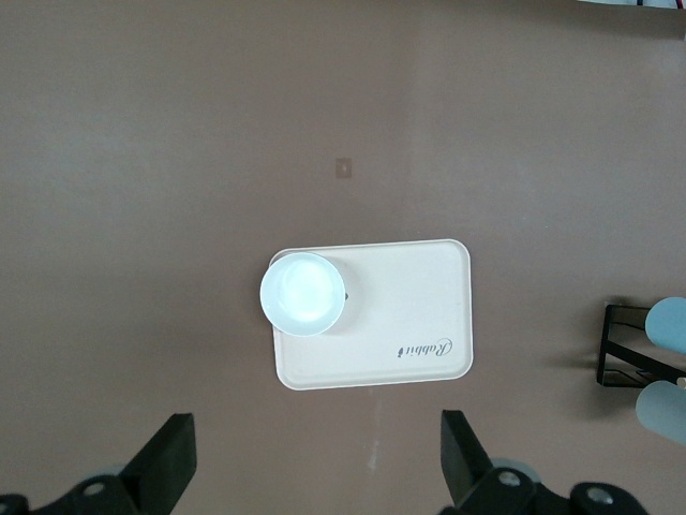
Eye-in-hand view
<question>At what distance from the camera does the spot at pixel (x=660, y=181) appear? In centimeters, please. A rough figure will do. Digits only.</question>
<answer>64</answer>
<question>How far back from the lens is the spot at pixel (x=407, y=216)? In centimeters, please. A rough figure will do. Digits only.</question>
<answer>63</answer>
<question>How far is the spot at pixel (x=553, y=342) from me, looking through this camera? In centimeters, please. A rough figure will do. Digits only.</question>
<answer>66</answer>
<question>What is the distance between the camera and the spot at pixel (x=340, y=263)? In centimeters, please. A rough figure will do. Digits only.</question>
<answer>63</answer>
